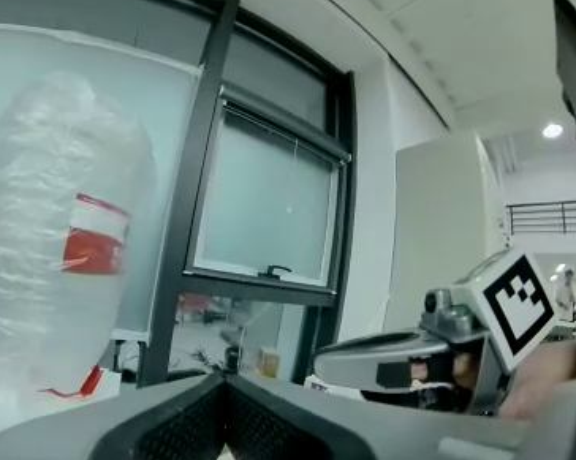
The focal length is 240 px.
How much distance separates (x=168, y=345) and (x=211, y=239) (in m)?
0.46

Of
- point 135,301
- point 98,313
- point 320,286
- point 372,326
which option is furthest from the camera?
point 320,286

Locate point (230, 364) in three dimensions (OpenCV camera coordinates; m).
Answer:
(-0.297, 0.758, 1.183)

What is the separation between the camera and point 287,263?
1.21 meters

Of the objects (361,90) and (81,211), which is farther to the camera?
(361,90)

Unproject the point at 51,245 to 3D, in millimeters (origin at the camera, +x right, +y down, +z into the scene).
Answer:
(-267, 11, 188)

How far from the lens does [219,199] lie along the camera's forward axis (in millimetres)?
1002

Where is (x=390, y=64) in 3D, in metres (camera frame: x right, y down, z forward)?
(0.760, -1.155, 1.542)

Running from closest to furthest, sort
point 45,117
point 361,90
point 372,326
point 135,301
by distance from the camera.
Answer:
point 45,117 → point 135,301 → point 372,326 → point 361,90

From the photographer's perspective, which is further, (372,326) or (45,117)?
(372,326)

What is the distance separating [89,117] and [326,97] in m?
1.73

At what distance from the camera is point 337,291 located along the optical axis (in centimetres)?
132.8

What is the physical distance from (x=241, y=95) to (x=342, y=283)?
1.08 m

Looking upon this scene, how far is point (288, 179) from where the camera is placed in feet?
4.15

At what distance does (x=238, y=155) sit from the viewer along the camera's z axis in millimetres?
1086

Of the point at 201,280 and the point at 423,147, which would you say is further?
the point at 423,147

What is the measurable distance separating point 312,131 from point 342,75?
794 millimetres

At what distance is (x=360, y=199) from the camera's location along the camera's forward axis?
1419 mm

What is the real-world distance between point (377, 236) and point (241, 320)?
84.3 centimetres

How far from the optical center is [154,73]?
2.798ft

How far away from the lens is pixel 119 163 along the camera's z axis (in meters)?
0.27

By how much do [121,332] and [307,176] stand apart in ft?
3.93

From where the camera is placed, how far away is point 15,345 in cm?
14.0
